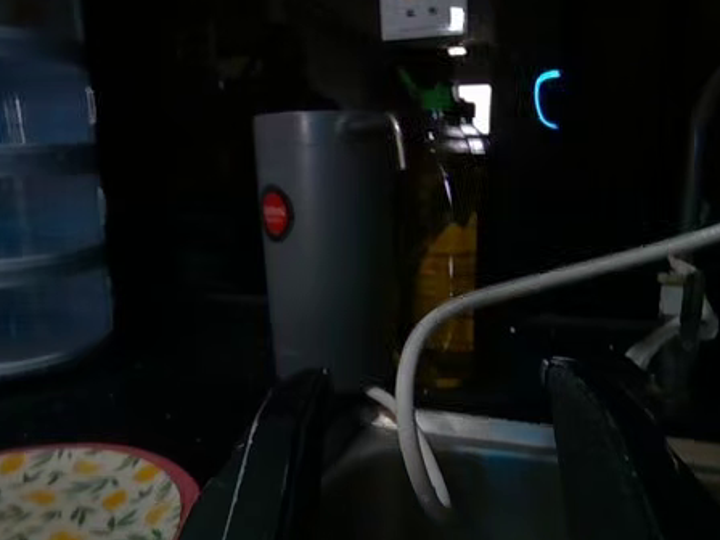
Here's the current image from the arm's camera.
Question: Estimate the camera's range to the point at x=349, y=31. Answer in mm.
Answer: The point at x=349, y=31 has a depth from the camera of 657 millimetres.

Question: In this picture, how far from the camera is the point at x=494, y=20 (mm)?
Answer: The distance between the lens and the point at x=494, y=20 is 602 millimetres.

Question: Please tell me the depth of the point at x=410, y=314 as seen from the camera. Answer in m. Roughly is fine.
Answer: The distance from the camera to the point at x=410, y=314 is 0.64 metres.

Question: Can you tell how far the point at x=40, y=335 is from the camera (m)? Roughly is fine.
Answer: The camera is separated from the point at x=40, y=335 by 0.64 metres.

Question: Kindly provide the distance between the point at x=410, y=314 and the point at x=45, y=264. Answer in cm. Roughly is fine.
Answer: The estimated distance from the point at x=45, y=264 to the point at x=410, y=314 is 35 centimetres.

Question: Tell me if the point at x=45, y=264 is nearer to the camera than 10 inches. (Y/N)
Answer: N

